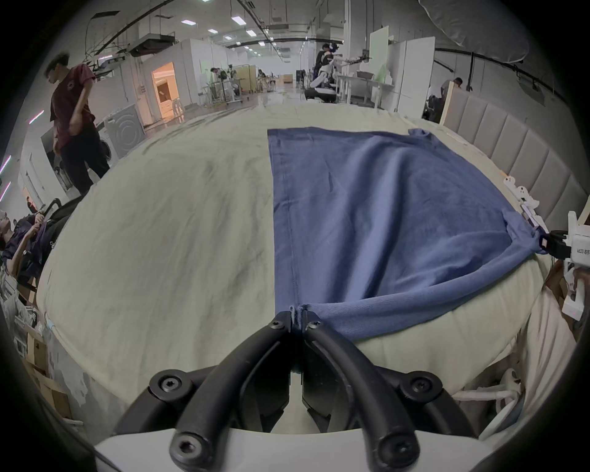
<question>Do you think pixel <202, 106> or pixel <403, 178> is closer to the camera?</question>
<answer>pixel <403, 178></answer>
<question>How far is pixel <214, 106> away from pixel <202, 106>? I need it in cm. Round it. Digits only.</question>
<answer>73</answer>
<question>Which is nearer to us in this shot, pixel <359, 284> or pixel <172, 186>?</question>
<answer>pixel <359, 284></answer>
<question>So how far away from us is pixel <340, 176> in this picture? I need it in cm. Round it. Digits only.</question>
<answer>26</answer>
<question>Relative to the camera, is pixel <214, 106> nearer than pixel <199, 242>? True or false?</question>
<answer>False.</answer>
